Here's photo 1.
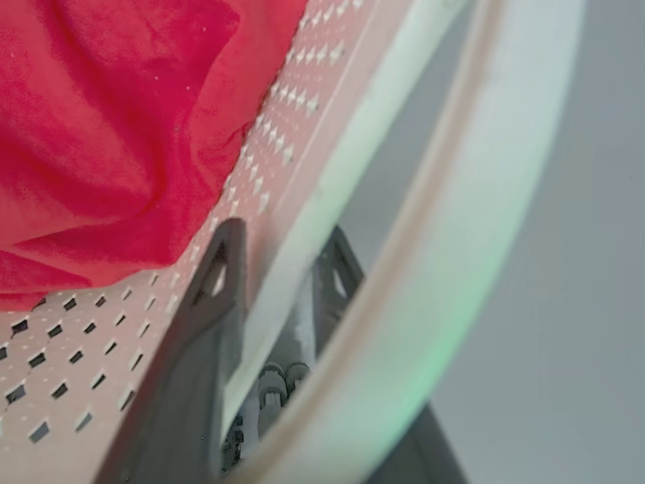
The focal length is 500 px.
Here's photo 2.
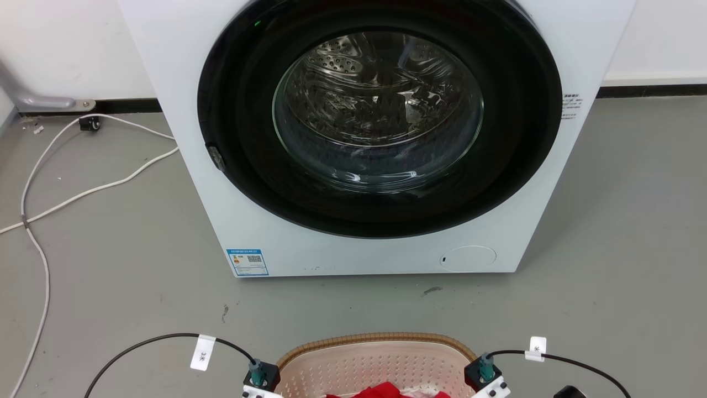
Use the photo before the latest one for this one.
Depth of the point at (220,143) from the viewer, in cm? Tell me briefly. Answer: The point at (220,143) sits about 17.1 centimeters away.
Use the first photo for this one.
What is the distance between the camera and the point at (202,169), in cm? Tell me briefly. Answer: About 17.4 centimeters.
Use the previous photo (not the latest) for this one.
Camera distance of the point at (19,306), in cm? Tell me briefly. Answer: I'd estimate 17.1 centimeters.
